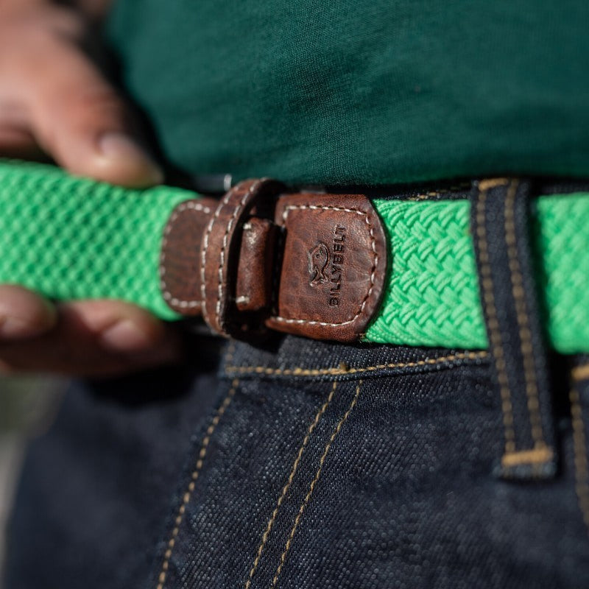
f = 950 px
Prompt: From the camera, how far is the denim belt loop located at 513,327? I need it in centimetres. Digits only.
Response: 21.8

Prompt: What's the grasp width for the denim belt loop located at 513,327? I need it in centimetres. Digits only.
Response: 1.2

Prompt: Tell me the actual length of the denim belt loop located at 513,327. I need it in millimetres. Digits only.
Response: 69

